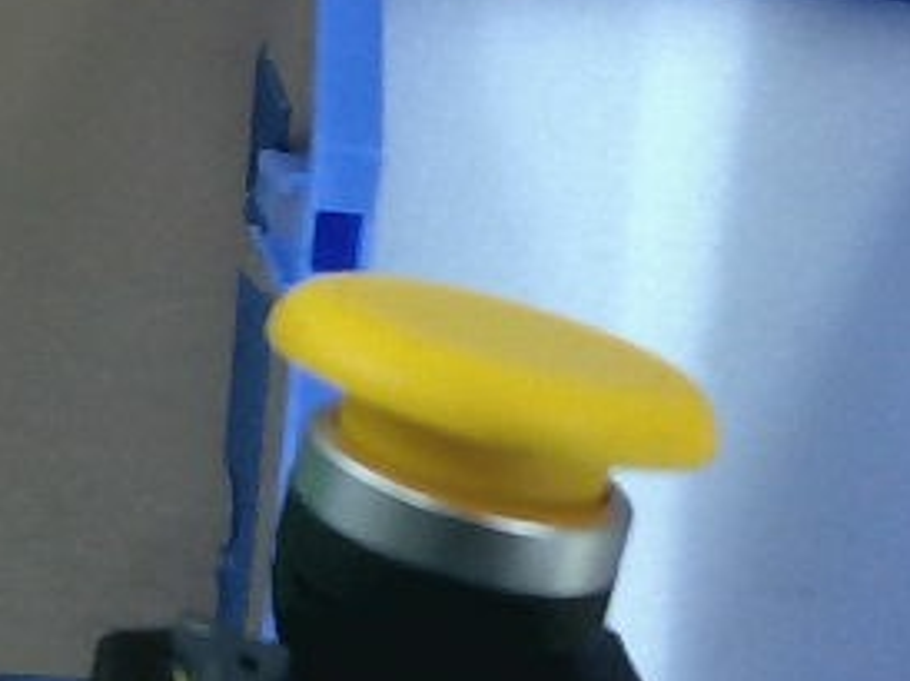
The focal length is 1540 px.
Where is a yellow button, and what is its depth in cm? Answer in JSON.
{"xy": [496, 406], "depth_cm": 13.8}
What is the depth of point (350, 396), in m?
0.145
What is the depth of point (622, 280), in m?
0.370
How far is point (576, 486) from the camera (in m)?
0.140
